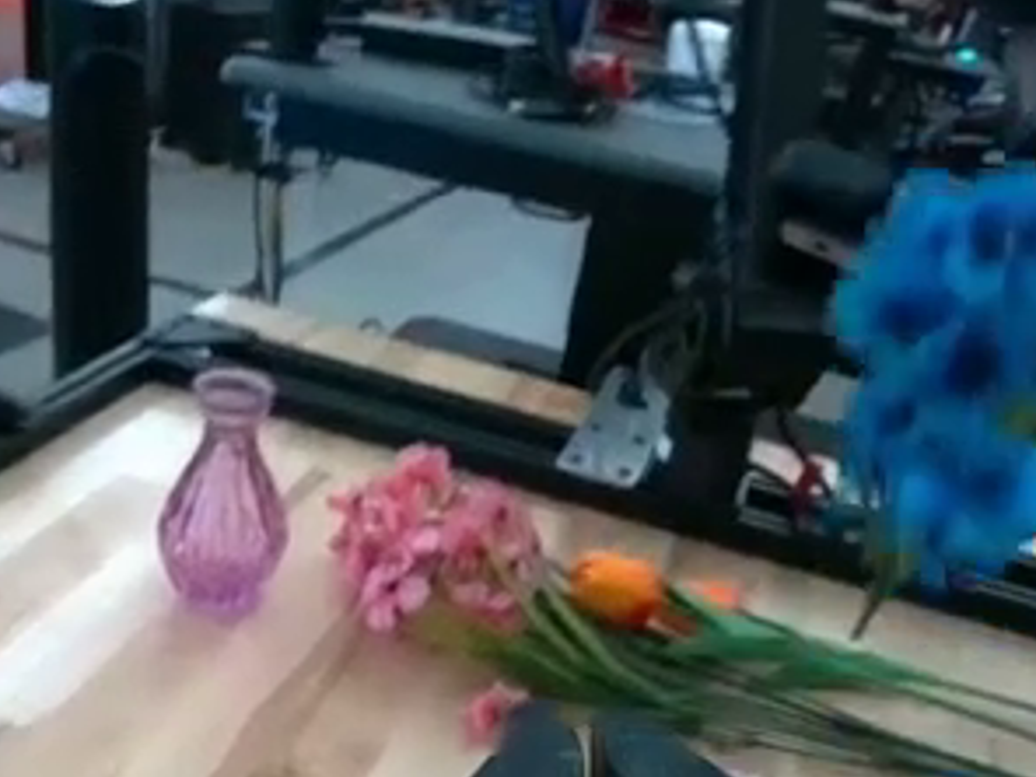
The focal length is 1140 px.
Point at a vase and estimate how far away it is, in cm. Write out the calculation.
Location: (229, 509)
Edge pixels: (222, 369), (222, 617)
Apparent span = 617 − 369 = 248 px
True span ≈ 11.8 cm
Distance = focal length × true span ÷ apparent span = 1140 × 11.8 ÷ 248 = 54.2 cm
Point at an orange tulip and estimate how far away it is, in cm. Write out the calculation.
Location: (617, 586)
Edge pixels: (568, 573), (664, 605)
Apparent span = √((664 − 568)² + (605 − 573)²) = 101 px
True span ≈ 5.1 cm
Distance = focal length × true span ÷ apparent span = 1140 × 5.1 ÷ 101 = 57.6 cm
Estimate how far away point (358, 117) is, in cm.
99.0
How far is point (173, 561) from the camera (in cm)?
53.9
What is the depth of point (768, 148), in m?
0.623
